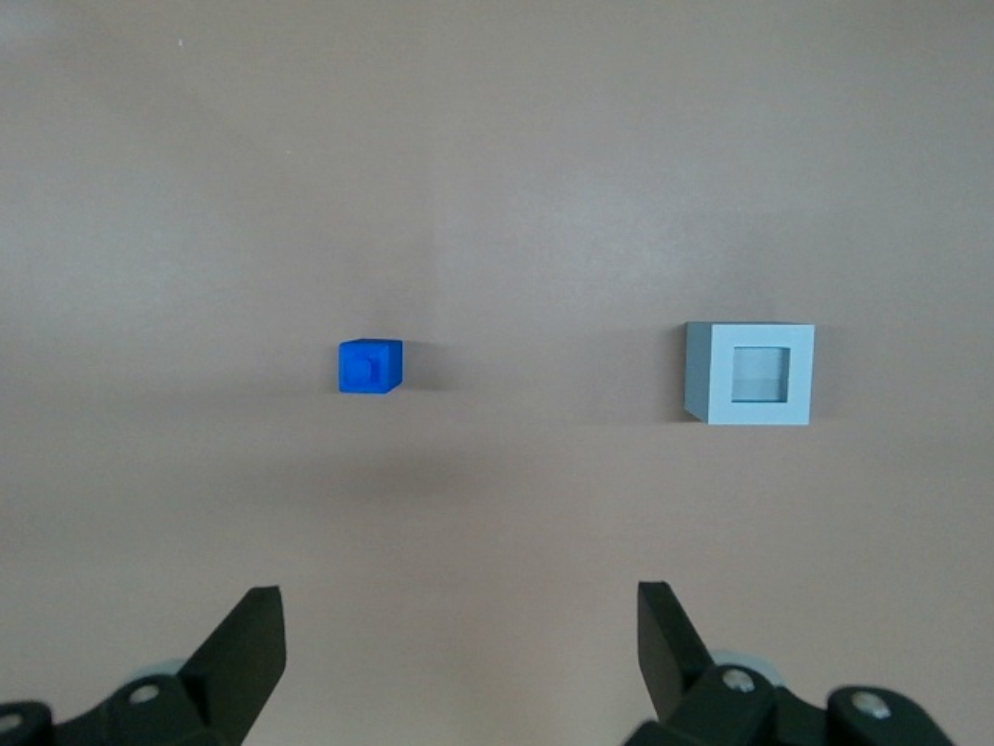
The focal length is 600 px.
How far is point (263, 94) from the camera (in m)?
0.58
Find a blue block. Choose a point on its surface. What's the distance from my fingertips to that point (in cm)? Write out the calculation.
Where the fingertips would meet: pixel (466, 579), depth ~ 15.5 cm
Blue block: pixel (750, 372), depth ~ 53.9 cm
Ahead = object depth - fingertip depth = 53.9 - 15.5 = 38.4 cm
Right of the fingertips ~ 23.2 cm
Down from the fingertips ~ -5.5 cm
Straight-line distance = sqrt(ahead**2 + right**2 + down**2) = sqrt(38.4**2 + 23.2**2 + (-5.5)**2) = 45.2 cm
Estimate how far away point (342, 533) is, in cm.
63.9
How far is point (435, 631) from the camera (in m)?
0.65
